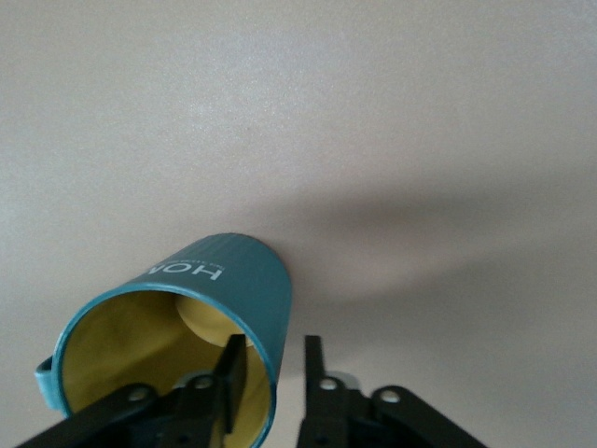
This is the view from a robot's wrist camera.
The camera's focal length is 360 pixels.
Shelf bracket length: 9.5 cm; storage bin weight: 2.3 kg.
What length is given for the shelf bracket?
The shelf bracket's length is given as 9.5 cm.

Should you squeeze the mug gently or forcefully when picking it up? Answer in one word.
Gently

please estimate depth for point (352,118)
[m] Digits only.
0.198

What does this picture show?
A blue mug with a yellow inside lies on its side on a plain pale surface, with your black gripper fingers at the bottom of the view.

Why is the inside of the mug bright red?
It isn't red; it's yellow.

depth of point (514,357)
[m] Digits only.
0.216

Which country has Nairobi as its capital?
Nairobi is the capital of Kenya.

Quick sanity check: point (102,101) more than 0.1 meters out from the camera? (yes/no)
Yes

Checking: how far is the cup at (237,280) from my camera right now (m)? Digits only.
0.155

